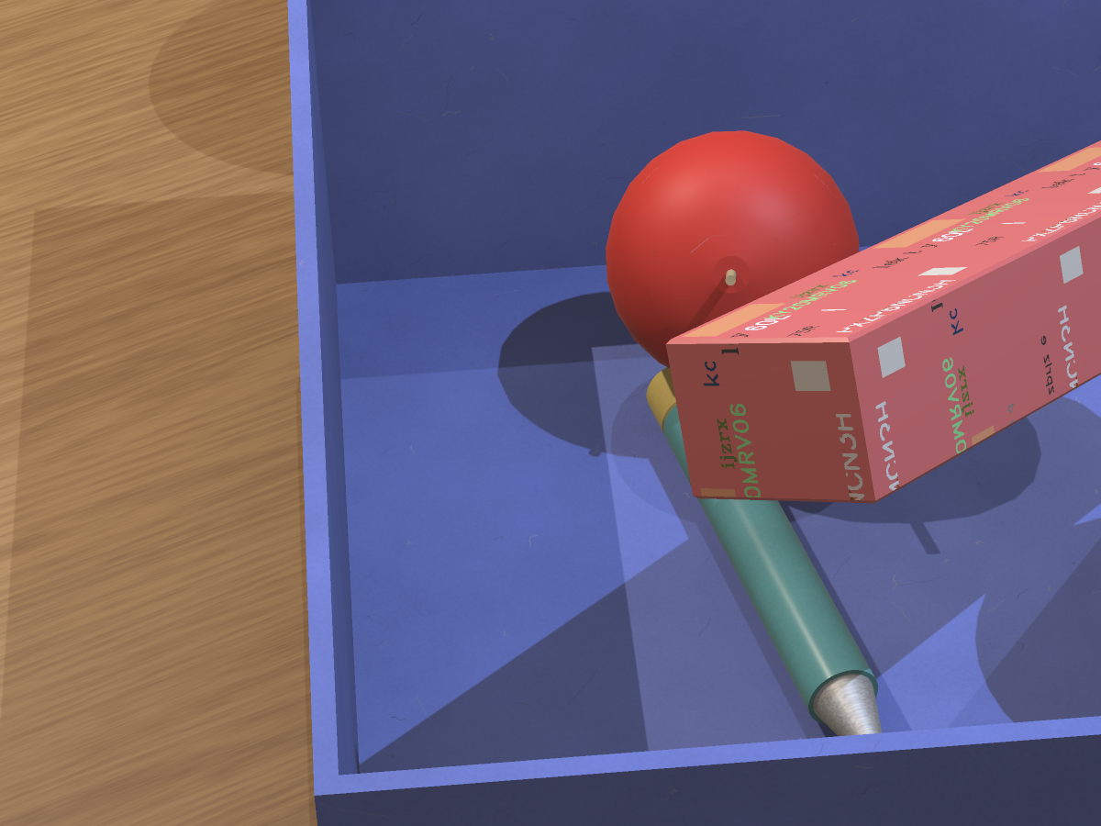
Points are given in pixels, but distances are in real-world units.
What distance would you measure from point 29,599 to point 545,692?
13.5cm

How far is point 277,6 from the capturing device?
99.9 centimetres

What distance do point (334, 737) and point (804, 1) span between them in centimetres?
31.1

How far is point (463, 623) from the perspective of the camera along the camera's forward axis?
0.785m

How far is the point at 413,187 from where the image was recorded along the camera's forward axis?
0.867 m

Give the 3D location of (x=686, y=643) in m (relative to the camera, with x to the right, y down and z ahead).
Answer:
(0.033, 0.056, 0.778)

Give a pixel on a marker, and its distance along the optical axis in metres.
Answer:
(784, 595), 0.766 metres

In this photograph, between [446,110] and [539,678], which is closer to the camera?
[539,678]

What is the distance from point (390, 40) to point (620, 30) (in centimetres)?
6.0

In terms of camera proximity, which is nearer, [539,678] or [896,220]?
[539,678]

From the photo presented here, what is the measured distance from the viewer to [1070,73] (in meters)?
0.859

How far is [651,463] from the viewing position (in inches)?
32.55

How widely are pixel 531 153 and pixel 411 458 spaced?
9.2cm

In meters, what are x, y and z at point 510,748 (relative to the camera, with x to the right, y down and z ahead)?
(-0.009, 0.078, 0.753)

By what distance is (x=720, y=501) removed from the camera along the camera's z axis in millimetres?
794

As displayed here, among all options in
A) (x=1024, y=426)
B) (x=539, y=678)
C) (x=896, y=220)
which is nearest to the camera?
(x=539, y=678)

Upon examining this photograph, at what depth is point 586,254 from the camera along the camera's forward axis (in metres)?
0.886

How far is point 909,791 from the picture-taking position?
59.9 cm
